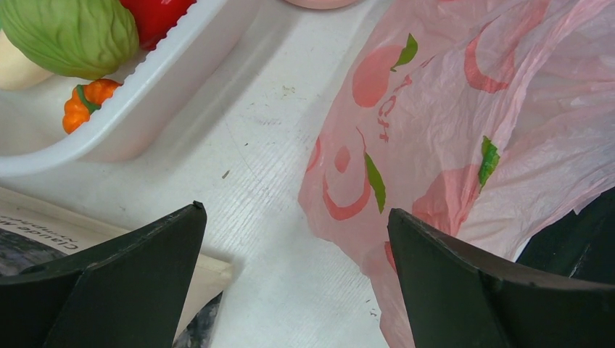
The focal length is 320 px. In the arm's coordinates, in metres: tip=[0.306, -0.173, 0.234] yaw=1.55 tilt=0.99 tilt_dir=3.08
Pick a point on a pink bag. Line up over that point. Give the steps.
Pink bag: pixel (472, 123)
Going straight down, the gripper lands at: (291, 211)
Error right in the picture ~ 0.084 m
Error up in the picture ~ 0.043 m
Picture right, in the arm's axes = (cos(yaw), sin(yaw)) = (cos(1.55), sin(1.55)) = (0.021, 1.000)
Picture up, in the arm's axes = (-sin(yaw), cos(yaw)) = (-1.000, 0.021)
Move = error right * picture right + error up * picture up = 0.084 * (0.021, 1.000) + 0.043 * (-1.000, 0.021) = (-0.041, 0.085) m
New position = tip + move = (0.306, -0.173) + (-0.041, 0.085) = (0.265, -0.088) m
Distance to move = sqrt((-0.041)**2 + 0.085**2) = 0.094 m
Lined up to begin with (within 0.02 m)? 0.094 >= 0.02, so no
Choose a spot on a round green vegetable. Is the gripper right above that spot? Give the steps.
Round green vegetable: pixel (72, 32)
Going straight down, the gripper lands at: (291, 211)
Error right in the picture ~ -0.183 m
Error up in the picture ~ 0.145 m
Picture right, in the arm's axes = (cos(yaw), sin(yaw)) = (cos(1.55), sin(1.55)) = (0.021, 1.000)
Picture up, in the arm's axes = (-sin(yaw), cos(yaw)) = (-1.000, 0.021)
Move = error right * picture right + error up * picture up = -0.183 * (0.021, 1.000) + 0.145 * (-1.000, 0.021) = (-0.149, -0.180) m
New position = tip + move = (0.306, -0.173) + (-0.149, -0.180) = (0.157, -0.353) m
Distance to move = sqrt((-0.149)**2 + (-0.180)**2) = 0.234 m
Lined up (within 0.02 m)? 0.234 >= 0.02, so no
